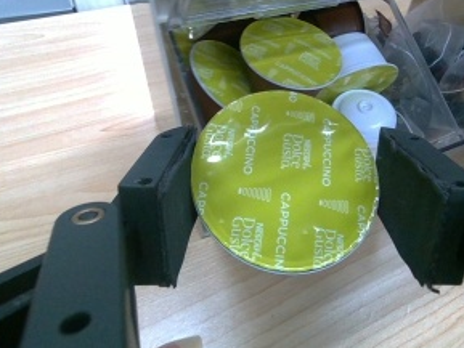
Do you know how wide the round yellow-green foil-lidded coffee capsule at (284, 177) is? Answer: Approximately 1.9 in
